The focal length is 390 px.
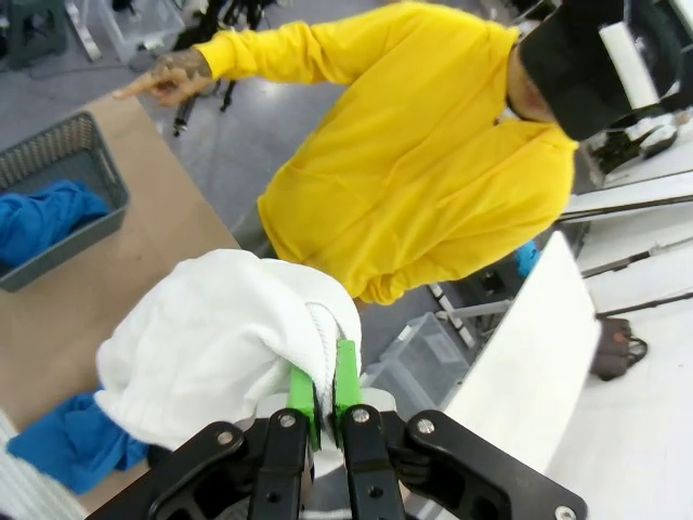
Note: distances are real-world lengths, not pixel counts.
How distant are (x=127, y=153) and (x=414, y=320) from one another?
1725mm

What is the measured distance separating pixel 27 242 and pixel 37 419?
1.034ft

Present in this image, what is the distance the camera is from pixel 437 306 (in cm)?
228.7

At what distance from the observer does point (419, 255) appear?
0.73 m

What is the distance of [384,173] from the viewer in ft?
2.18

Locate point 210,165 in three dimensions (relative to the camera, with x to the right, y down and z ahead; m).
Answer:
(-0.643, -0.498, 1.743)

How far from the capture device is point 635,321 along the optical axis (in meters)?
2.05

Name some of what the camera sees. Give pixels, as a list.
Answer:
- bunched white cloth (218, 347)

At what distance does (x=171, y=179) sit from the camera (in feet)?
2.49

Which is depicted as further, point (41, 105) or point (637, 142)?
point (637, 142)

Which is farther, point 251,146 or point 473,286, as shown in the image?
point 473,286

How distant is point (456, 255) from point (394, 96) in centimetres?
30.5

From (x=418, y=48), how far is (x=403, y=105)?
9.4cm

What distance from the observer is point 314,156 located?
28.91 inches

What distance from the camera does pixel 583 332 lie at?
1538mm

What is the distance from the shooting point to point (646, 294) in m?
2.04

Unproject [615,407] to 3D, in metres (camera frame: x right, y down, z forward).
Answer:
(1.422, 0.725, 1.650)

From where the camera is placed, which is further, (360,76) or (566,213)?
(566,213)
